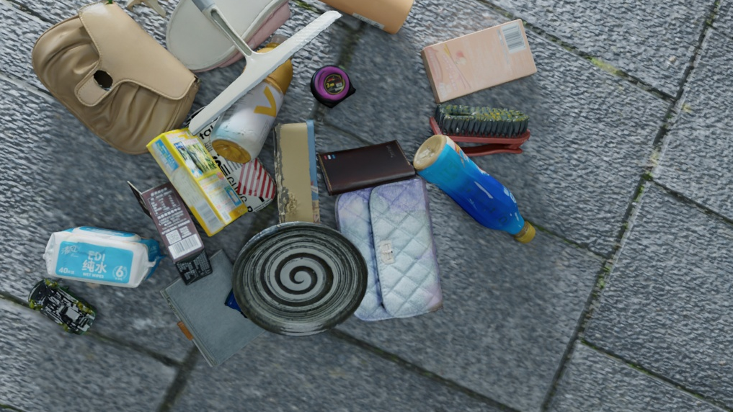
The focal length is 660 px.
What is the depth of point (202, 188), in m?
0.84
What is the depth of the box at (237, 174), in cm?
91.2
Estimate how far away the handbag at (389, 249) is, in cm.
92.8
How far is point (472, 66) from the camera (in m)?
0.96
